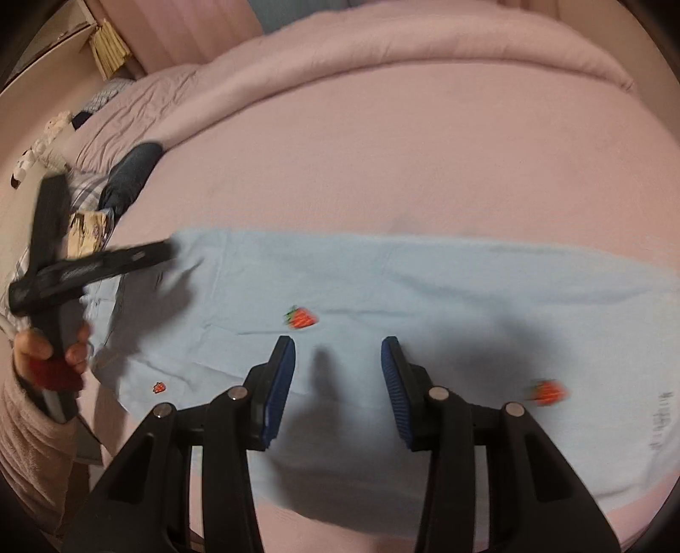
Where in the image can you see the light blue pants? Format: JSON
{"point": [383, 289]}
